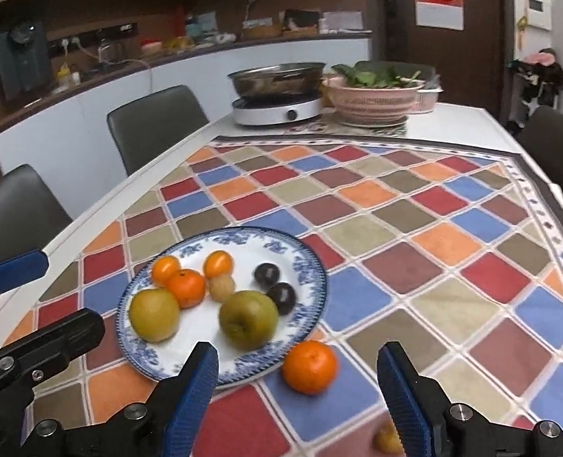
Question: Work out how far pixel column 61, row 430 is from the camera's viewpoint. In centimetres, please. Format: JSON
Answer: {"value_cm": 5.9}

Question: Work out how far pixel column 346, row 85 is from the camera's viewpoint. In centimetres, please. Format: JSON
Answer: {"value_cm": 80.6}

Question: Work out how far pixel column 260, row 81 is from the camera's viewpoint. In centimetres, please. Format: JSON
Answer: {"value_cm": 75.3}

